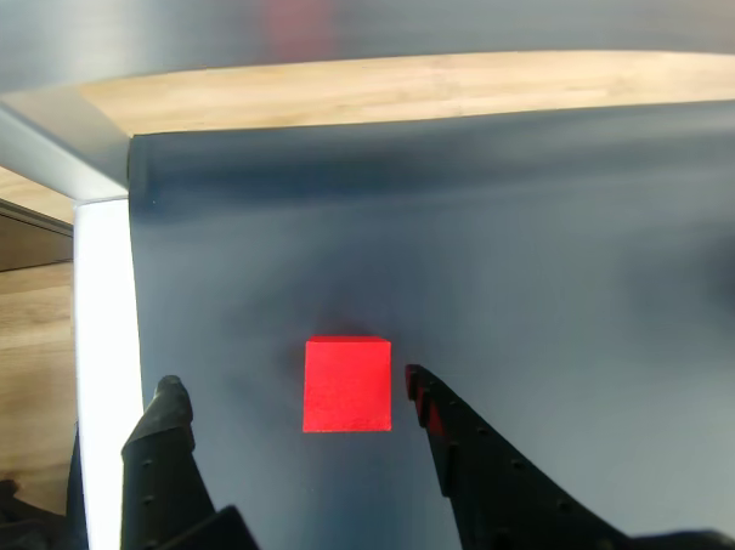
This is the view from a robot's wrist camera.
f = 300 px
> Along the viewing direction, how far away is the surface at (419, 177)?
17.9 centimeters
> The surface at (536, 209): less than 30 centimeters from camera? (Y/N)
Y
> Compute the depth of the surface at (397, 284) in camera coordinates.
17.2 centimeters
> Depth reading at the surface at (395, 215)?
17.6 centimeters
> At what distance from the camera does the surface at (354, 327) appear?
16.7 centimeters
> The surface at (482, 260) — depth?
17.7 centimeters
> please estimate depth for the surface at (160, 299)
16.0 centimeters
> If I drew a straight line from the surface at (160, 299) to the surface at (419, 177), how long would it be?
16.2 centimeters
